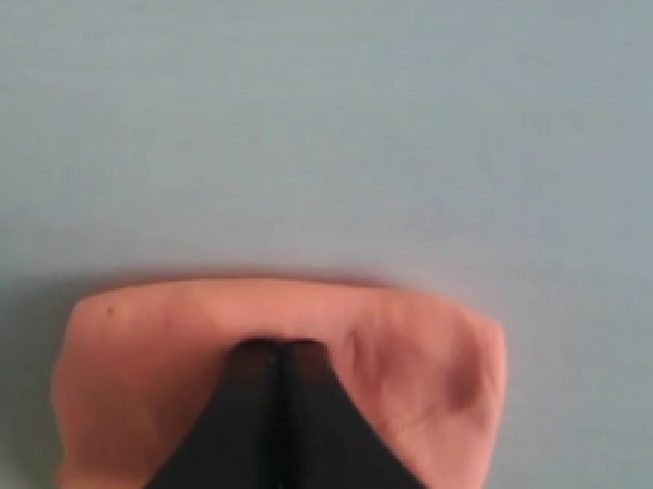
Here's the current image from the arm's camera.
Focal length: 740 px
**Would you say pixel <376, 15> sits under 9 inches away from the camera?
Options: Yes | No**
Yes

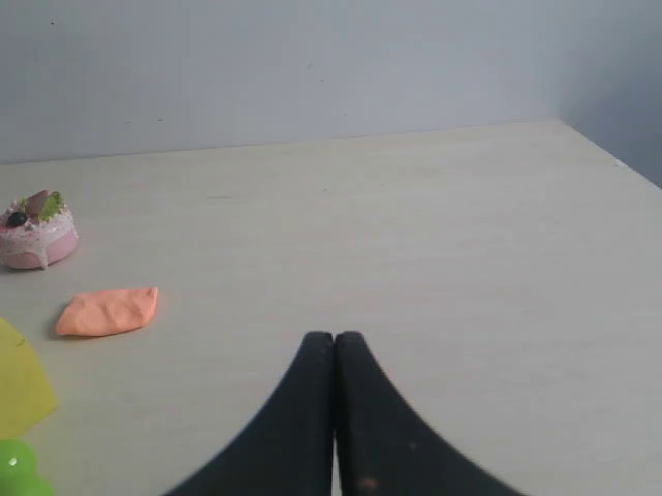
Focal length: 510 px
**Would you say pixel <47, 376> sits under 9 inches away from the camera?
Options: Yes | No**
No

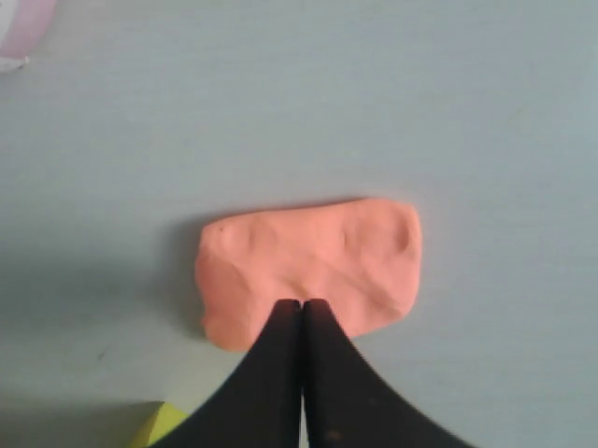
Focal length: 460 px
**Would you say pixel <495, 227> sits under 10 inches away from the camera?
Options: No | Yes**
Yes

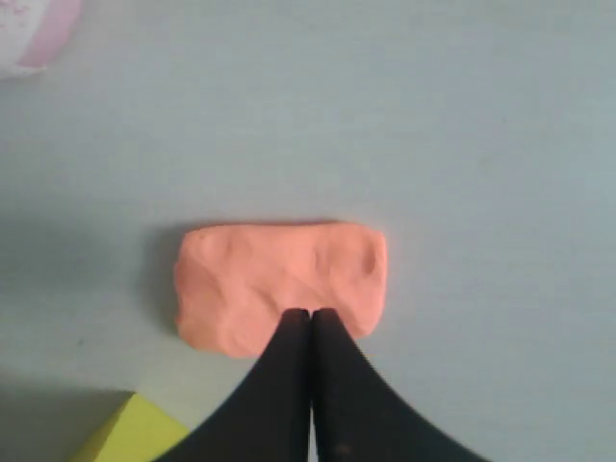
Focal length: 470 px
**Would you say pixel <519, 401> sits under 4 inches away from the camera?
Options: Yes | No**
No

